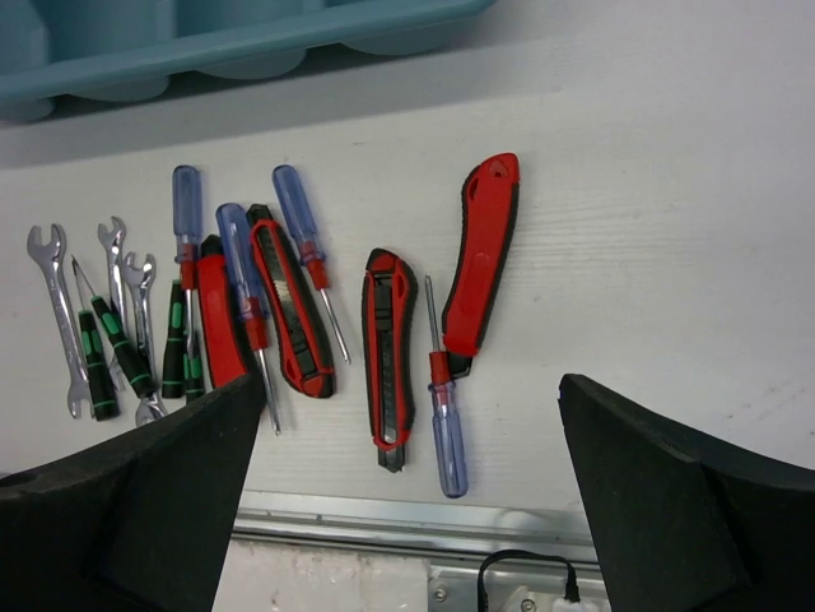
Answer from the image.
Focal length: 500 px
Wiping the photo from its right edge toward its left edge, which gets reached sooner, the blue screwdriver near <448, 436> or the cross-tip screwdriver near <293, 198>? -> the blue screwdriver
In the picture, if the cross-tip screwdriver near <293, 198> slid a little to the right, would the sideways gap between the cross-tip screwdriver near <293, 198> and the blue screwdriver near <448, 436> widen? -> no
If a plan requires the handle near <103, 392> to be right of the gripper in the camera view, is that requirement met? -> no
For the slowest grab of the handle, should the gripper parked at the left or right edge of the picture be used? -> right
